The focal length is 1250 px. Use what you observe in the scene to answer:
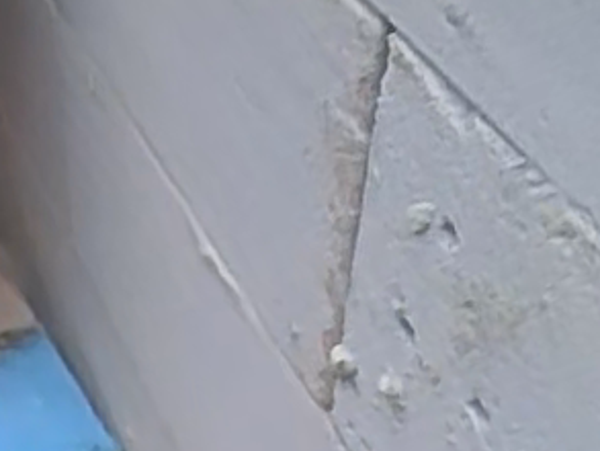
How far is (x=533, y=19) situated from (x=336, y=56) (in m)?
0.12

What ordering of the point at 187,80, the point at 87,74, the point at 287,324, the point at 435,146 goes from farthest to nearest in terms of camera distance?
1. the point at 87,74
2. the point at 187,80
3. the point at 287,324
4. the point at 435,146

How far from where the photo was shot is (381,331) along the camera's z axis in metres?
0.47

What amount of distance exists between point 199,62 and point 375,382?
0.705ft

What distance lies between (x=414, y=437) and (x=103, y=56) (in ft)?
1.13

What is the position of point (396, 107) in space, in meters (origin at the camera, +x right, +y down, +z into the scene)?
(0.032, -0.039, 0.416)

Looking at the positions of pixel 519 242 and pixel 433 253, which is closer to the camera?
pixel 519 242

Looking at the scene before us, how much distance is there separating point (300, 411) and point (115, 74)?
218 mm

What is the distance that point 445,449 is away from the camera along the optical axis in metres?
0.45

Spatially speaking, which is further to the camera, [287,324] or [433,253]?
[287,324]

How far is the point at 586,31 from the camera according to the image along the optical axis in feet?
1.05

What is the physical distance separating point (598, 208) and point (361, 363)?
0.579 feet

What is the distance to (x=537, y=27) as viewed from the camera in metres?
0.34

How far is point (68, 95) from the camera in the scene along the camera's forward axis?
2.623ft

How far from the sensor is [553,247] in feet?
1.16

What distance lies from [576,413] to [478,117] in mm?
90

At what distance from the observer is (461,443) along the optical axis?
0.44 metres

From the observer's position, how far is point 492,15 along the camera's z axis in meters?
0.35

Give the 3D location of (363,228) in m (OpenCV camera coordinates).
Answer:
(0.023, 0.001, 0.463)

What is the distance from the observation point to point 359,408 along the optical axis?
50.8 cm

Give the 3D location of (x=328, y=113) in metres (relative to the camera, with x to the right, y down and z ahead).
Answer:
(0.010, -0.041, 0.462)

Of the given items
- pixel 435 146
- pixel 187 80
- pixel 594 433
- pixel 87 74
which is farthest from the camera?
pixel 87 74

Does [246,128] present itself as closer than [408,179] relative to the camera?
No
